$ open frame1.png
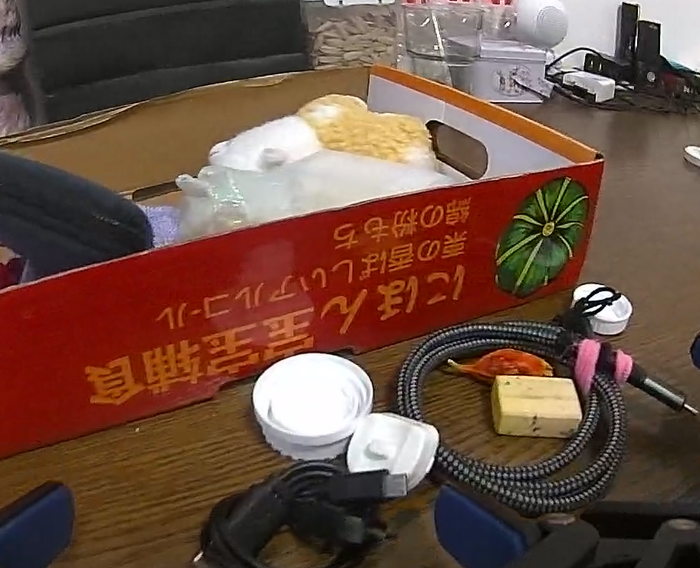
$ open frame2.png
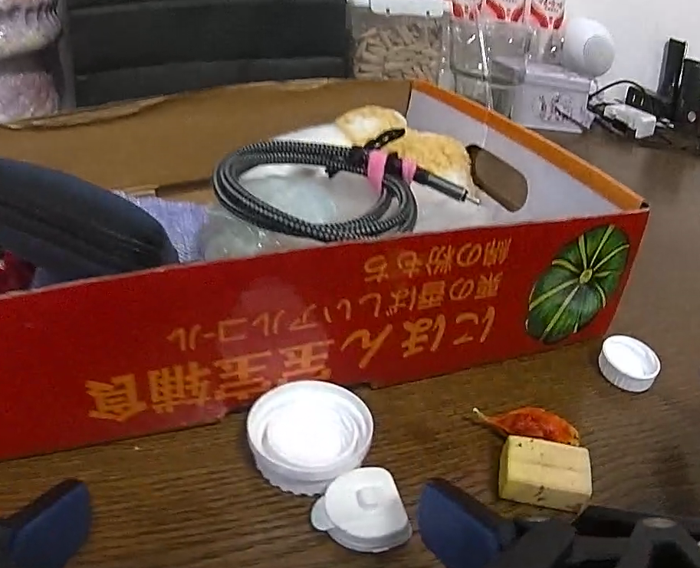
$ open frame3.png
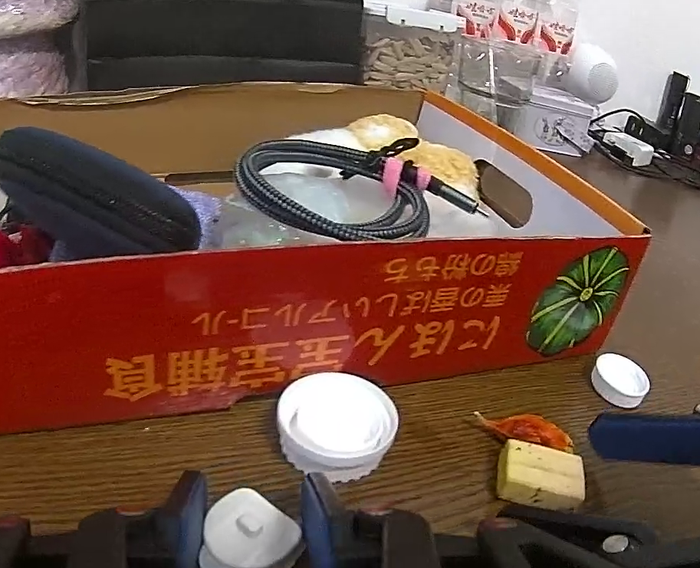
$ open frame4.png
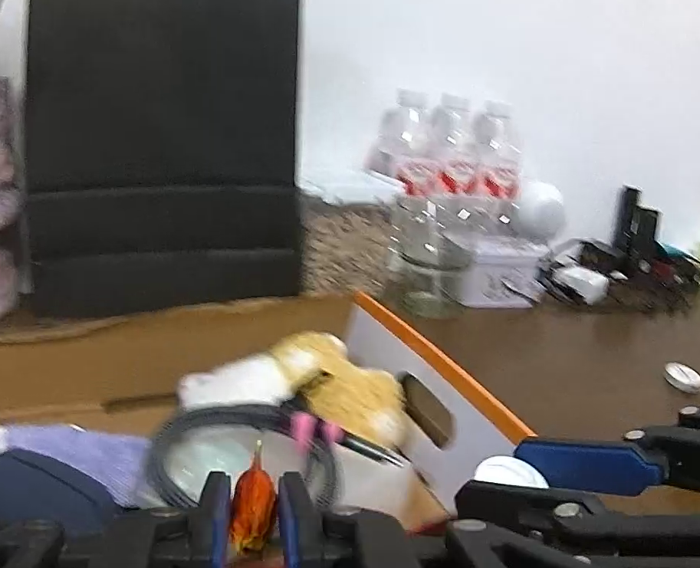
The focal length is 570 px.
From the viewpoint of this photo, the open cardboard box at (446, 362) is 33.2 cm away.
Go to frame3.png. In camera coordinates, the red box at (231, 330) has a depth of 18.1 cm.
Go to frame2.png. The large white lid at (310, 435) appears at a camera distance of 17.8 cm.
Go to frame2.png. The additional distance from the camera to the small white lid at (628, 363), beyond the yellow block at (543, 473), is 6.0 cm.
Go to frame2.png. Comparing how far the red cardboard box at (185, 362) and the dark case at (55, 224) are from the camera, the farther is the red cardboard box.
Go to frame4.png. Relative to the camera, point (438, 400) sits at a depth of 33.3 cm.
